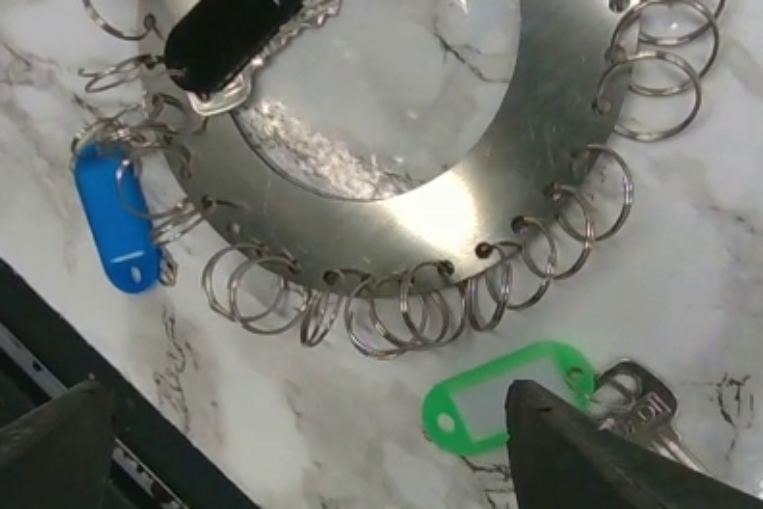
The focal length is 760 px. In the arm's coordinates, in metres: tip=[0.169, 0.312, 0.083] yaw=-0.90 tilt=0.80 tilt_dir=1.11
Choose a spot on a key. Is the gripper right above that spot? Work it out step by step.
Key: at (324, 4)
Going straight down, the gripper lands at: (413, 330)
Error right in the picture: about -0.023 m
Error up in the picture: about 0.088 m
Picture right, in the arm's axes = (cos(yaw), sin(yaw)) = (cos(-0.90), sin(-0.90)) = (0.622, -0.783)
Picture up, in the arm's axes = (-sin(yaw), cos(yaw)) = (0.783, 0.622)
Move = error right * picture right + error up * picture up = -0.023 * (0.622, -0.783) + 0.088 * (0.783, 0.622) = (0.055, 0.073) m
Goal = tip + move = (0.169, 0.312) + (0.055, 0.073) = (0.224, 0.385) m
Length of the move = sqrt(0.055^2 + 0.073^2) = 0.091 m
Lined up (within 0.02 m)? 0.091 >= 0.02, so no
